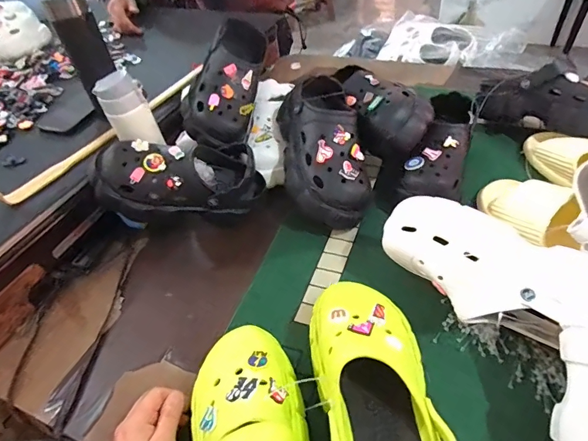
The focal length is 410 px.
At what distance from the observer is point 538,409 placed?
42.6 centimetres

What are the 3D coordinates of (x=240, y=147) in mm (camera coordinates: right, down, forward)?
(-84, -115, 643)

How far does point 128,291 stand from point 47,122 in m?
0.399

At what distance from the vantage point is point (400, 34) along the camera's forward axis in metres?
1.170

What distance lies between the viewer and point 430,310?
52.1 centimetres

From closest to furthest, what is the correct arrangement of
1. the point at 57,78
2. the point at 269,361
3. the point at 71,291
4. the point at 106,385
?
the point at 269,361 < the point at 106,385 < the point at 71,291 < the point at 57,78

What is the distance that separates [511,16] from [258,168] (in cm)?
237.4

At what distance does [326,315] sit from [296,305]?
116mm

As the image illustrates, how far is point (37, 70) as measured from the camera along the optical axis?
0.919m

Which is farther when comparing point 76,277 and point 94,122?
point 94,122

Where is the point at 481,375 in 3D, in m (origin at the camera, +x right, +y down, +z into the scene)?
(0.215, 0.177, 0.461)

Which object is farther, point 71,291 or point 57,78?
point 57,78

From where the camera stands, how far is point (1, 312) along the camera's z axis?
0.587 meters

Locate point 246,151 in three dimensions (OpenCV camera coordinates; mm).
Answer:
(-74, -109, 639)

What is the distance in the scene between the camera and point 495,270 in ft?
1.458

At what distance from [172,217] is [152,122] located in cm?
16.2

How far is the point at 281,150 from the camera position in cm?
70.7

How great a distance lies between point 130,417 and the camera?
43.1cm

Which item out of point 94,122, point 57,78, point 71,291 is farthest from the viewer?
point 57,78

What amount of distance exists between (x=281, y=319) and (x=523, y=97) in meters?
0.561

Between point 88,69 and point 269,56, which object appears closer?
point 88,69

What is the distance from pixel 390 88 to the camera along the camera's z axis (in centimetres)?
66.6

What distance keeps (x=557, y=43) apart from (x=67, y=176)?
2464mm
